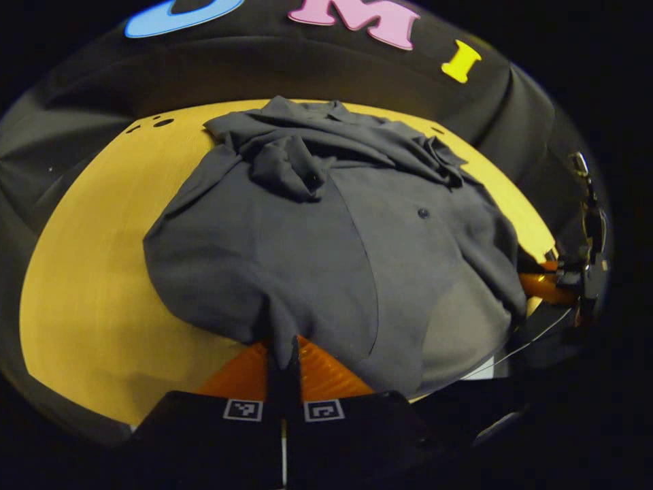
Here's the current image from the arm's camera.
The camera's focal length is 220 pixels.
the dark grey garment @ (311, 258) distance from lens ... 6.9 inches.
the shirt @ (326, 231) camera range ... 7.7 inches.
which farther the spot at pixel (372, 233) or the spot at pixel (437, 135) ... The spot at pixel (437, 135).
the shirt @ (326, 231) ↔ the dark grey garment @ (311, 258) distance ... 1.4 inches.
the spot at pixel (108, 178) depth from viewpoint ... 7.7 inches.
the spot at pixel (307, 346) to the spot at pixel (260, 201) dist ... 6.1 inches.
